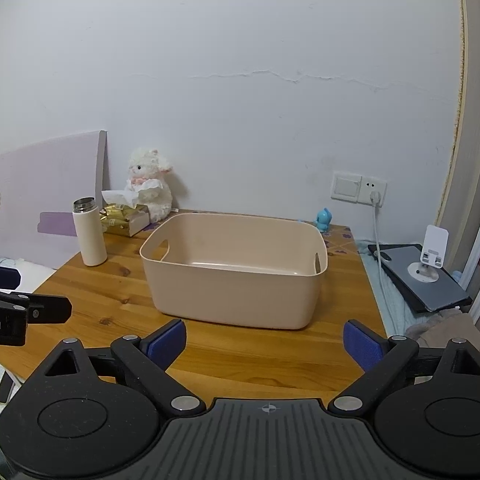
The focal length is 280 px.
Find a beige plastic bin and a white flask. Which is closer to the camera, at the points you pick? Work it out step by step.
Beige plastic bin: pixel (234, 289), depth ≈ 39.6 cm
White flask: pixel (86, 214), depth ≈ 50.5 cm
Compare the depths: 39.6 < 50.5
Answer: beige plastic bin
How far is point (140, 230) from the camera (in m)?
0.75
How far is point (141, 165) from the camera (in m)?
0.74
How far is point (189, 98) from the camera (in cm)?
72.6
